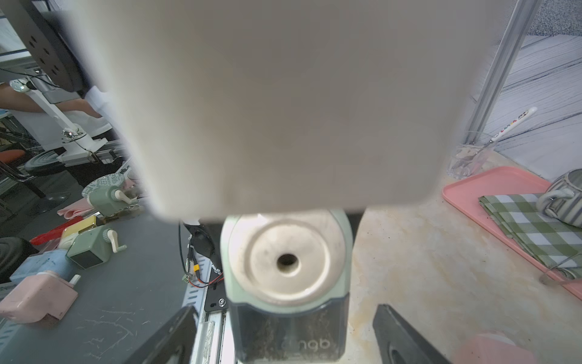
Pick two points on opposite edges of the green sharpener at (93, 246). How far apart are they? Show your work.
Real size ~ 8.3 cm
Edge pixels: (83, 232), (104, 262)
Size in pixels = sqrt((104 - 83)**2 + (262 - 232)**2) = 37 px
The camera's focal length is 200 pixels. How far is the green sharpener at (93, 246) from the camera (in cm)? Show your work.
Distance from the camera = focal length * real size / size in pixels = 200 * 8.3 / 37 = 44.9 cm
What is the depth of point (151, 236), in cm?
51.7
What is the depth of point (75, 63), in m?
0.204
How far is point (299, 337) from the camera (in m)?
0.094
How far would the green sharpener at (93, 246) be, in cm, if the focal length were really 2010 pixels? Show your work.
Distance from the camera = focal length * real size / size in pixels = 2010 * 8.3 / 37 = 450.9 cm
